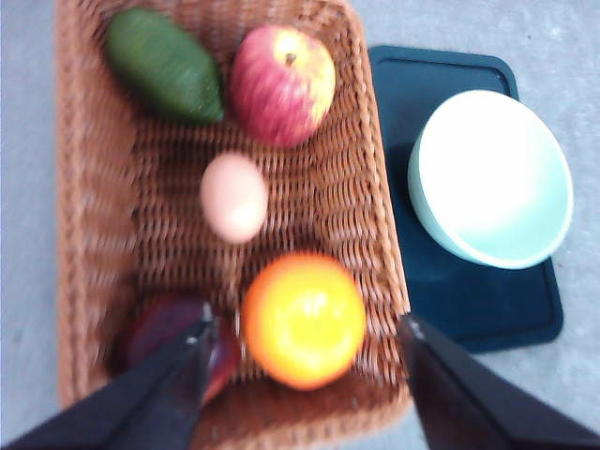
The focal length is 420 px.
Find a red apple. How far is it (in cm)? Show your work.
Position in the image: (282, 84)
Endpoints: (264, 142), (299, 30)
Size in pixels = √((299 − 264)² + (142 − 30)²) = 117 px
Actual size ≈ 7.7 cm
Distance = focal length × actual size ÷ size in pixels = 420 × 7.7 ÷ 117 = 27.6 cm
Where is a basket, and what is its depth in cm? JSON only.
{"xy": [370, 201], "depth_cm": 29.1}
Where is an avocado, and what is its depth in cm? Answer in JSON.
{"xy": [164, 64], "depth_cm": 25.9}
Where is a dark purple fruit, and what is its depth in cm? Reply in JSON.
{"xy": [155, 332], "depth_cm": 22.3}
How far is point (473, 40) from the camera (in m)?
0.431
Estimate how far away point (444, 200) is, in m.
0.369
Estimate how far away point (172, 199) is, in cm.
29.5
